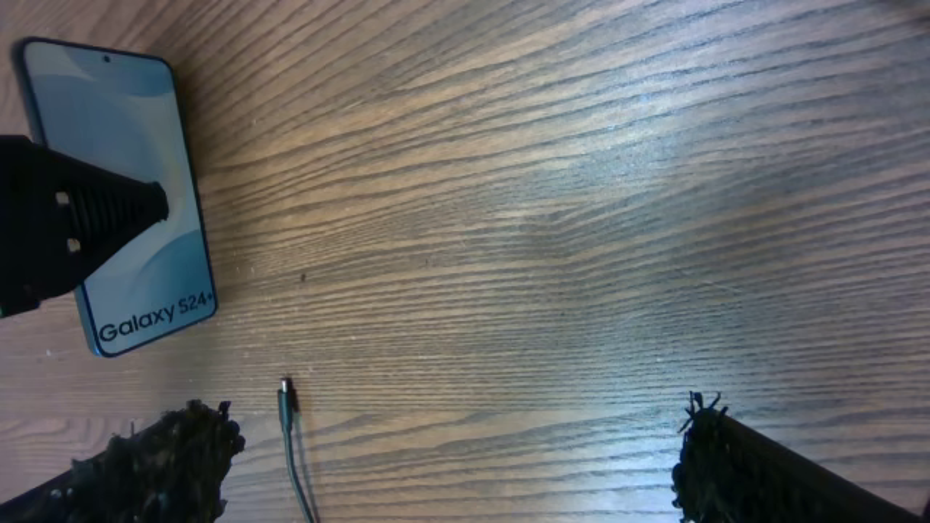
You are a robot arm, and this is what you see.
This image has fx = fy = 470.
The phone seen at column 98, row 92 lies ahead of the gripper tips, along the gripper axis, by 7.0 in.
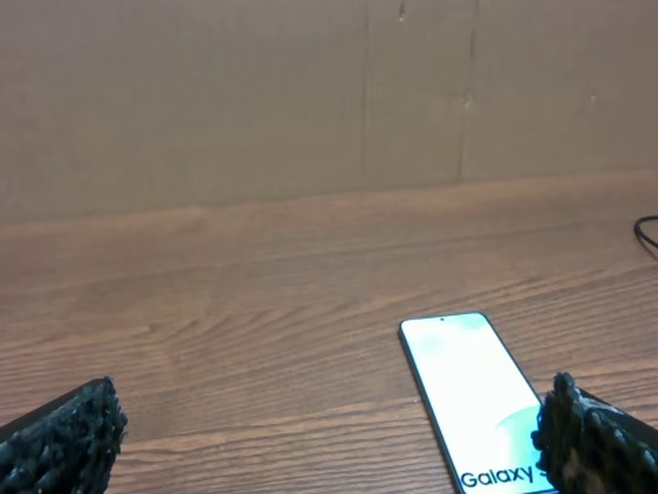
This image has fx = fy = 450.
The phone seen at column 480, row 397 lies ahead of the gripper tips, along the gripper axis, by 6.2 in.
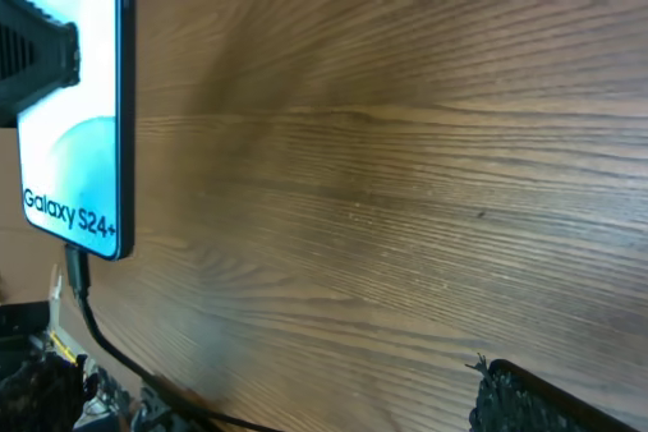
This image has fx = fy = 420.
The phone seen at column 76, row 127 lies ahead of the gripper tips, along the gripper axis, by 3.5 in.
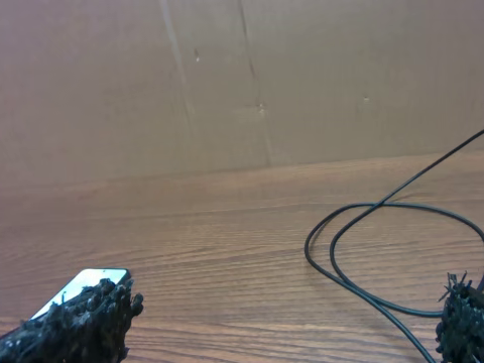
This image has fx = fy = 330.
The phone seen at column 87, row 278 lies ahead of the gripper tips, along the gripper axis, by 9.7 in.
